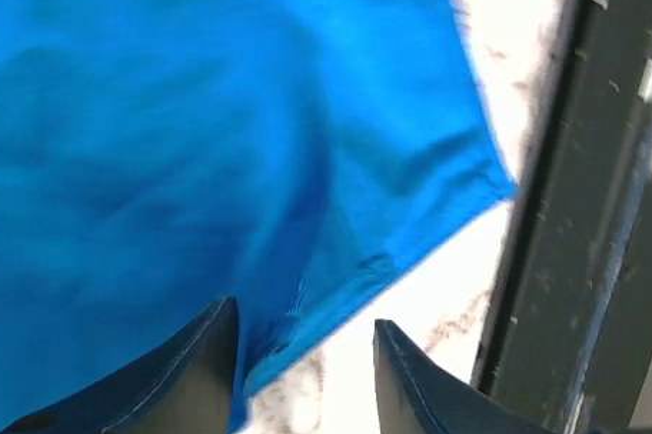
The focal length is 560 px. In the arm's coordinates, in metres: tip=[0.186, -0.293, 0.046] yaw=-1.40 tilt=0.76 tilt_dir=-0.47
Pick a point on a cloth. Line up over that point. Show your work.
Cloth: at (140, 119)
Spot straight below the gripper: (253, 295)
Gap right in the picture ~ -0.030 m
Gap up in the picture ~ 0.055 m
Picture right, in the arm's axes = (cos(yaw), sin(yaw)) = (cos(-1.40), sin(-1.40)) = (0.170, -0.985)
Picture up, in the arm's axes = (-sin(yaw), cos(yaw)) = (0.985, 0.170)
Move = gap right * picture right + gap up * picture up = -0.030 * (0.170, -0.985) + 0.055 * (0.985, 0.170) = (0.049, 0.039) m
Target = tip + move = (0.186, -0.293) + (0.049, 0.039) = (0.235, -0.254) m
Distance to move = sqrt(0.049**2 + 0.039**2) = 0.063 m
Lined up before the move (within 0.02 m)? 0.063 >= 0.02, so no
